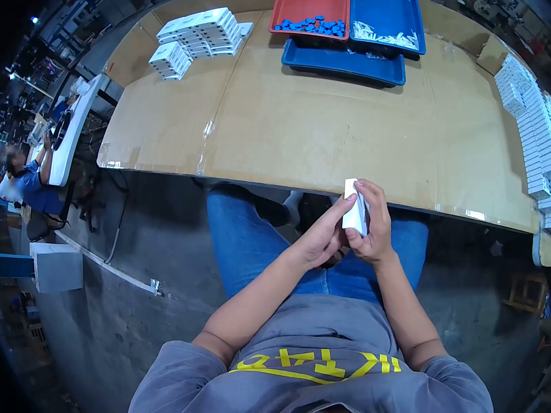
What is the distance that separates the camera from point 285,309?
1.264ft

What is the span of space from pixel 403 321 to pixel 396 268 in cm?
11.4

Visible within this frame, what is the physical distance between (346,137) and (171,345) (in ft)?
1.849

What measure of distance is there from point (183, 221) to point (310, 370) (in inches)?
48.77

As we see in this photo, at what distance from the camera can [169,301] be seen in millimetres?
1280

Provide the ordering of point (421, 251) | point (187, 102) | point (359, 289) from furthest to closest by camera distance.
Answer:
point (187, 102), point (421, 251), point (359, 289)

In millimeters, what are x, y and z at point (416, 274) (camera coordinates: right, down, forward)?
(368, 179, 448)

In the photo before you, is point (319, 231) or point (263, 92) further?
point (263, 92)

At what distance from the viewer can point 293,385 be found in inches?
7.14

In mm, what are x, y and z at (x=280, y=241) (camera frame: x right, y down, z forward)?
(13, 91, 549)

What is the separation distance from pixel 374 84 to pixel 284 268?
530 millimetres

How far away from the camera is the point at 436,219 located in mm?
970

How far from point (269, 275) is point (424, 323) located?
1.103ft

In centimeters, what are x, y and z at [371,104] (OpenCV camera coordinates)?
(24.7, -27.5, 47.7)

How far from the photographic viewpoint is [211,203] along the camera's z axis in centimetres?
63.5

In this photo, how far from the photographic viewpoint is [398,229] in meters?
0.479

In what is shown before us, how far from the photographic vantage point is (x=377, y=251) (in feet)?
1.067

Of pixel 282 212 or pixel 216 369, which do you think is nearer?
pixel 216 369

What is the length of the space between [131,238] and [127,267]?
0.258 metres

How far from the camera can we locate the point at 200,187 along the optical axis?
48.30 inches

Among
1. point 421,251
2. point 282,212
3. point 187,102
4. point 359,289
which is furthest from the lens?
point 282,212

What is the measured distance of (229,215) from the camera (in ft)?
1.891

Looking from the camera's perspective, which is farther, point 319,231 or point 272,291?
point 272,291
